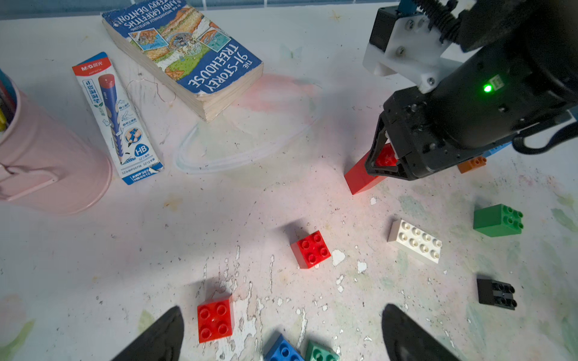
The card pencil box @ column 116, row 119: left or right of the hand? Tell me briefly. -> Left, I think.
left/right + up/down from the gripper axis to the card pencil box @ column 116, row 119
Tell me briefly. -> Move the gripper 222 millimeters left and 48 millimeters up.
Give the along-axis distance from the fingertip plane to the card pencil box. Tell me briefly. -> 223 millimeters or so.
